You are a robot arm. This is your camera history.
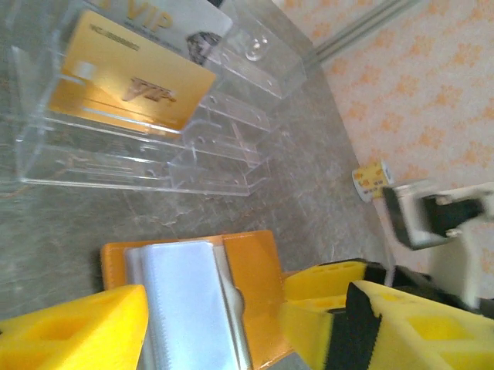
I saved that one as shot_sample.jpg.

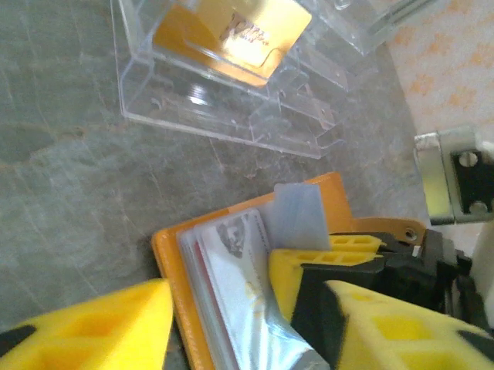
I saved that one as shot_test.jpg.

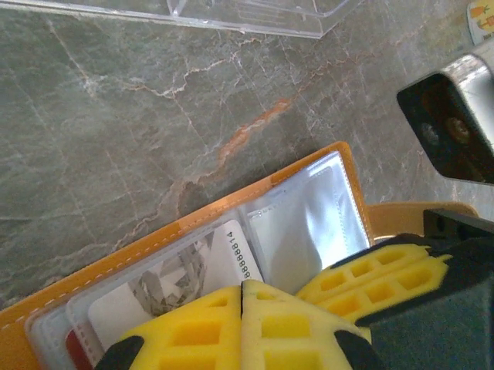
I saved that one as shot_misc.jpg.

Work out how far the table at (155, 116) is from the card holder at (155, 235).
4.0 centimeters.
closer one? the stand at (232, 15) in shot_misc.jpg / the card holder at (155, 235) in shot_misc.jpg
The card holder.
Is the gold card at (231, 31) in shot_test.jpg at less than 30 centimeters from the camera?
Yes.
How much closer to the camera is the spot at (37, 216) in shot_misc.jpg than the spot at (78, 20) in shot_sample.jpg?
5.8 centimeters.
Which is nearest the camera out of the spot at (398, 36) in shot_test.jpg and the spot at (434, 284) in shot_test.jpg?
The spot at (434, 284) in shot_test.jpg.
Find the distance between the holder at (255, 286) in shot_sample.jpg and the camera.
24.9 centimeters.
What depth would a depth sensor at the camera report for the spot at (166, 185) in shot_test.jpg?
16.2 centimeters.
